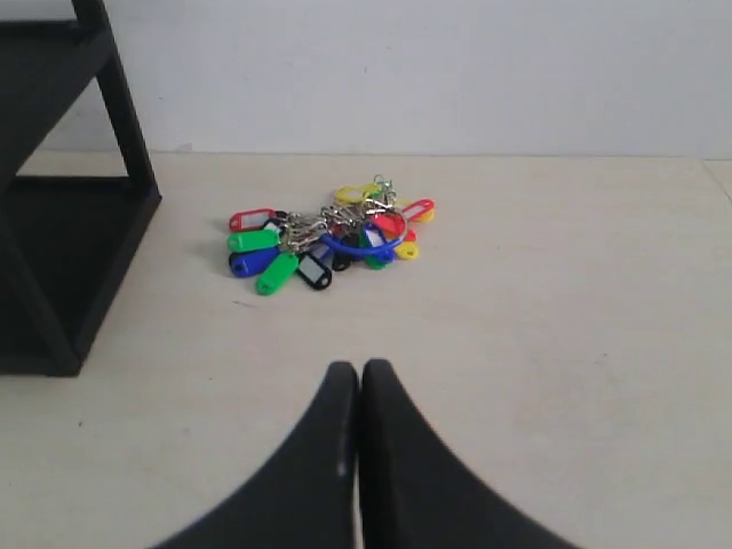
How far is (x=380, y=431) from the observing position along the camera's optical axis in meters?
0.087

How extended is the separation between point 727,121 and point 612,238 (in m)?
0.213

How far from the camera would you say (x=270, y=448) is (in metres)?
0.386

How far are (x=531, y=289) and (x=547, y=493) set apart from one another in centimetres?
18.2

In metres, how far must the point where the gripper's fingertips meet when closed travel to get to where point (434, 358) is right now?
0.328

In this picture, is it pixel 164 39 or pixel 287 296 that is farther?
pixel 164 39

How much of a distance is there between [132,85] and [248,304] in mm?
303

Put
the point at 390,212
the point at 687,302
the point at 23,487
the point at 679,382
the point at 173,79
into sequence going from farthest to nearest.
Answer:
the point at 173,79 → the point at 390,212 → the point at 687,302 → the point at 679,382 → the point at 23,487

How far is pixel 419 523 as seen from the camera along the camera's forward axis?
0.208ft

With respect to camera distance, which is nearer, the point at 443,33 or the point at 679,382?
the point at 679,382

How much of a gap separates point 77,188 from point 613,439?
547 millimetres

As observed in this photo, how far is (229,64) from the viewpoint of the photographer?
59.6cm

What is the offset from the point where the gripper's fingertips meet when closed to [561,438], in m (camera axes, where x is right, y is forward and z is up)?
(0.135, 0.268, -0.097)

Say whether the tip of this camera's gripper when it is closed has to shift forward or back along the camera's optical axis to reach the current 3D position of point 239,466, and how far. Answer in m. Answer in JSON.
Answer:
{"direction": "forward", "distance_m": 0.258}

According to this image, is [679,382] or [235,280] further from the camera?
[235,280]

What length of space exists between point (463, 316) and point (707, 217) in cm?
28.8

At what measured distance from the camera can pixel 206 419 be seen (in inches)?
15.94

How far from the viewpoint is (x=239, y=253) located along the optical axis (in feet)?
1.712

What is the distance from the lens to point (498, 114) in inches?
24.43

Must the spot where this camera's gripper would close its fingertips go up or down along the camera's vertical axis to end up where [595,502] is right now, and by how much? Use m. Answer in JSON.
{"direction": "down", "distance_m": 0.125}

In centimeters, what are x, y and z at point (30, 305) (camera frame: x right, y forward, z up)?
(-22.7, 38.7, -3.8)

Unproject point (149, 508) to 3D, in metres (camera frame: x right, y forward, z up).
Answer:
(-0.136, 0.359, -0.163)

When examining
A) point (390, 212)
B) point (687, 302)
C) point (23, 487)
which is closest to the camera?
point (23, 487)

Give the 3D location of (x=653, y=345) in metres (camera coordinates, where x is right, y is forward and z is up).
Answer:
(0.227, 0.446, -0.075)

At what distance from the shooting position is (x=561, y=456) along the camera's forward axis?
1.241ft

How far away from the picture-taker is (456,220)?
1.865ft
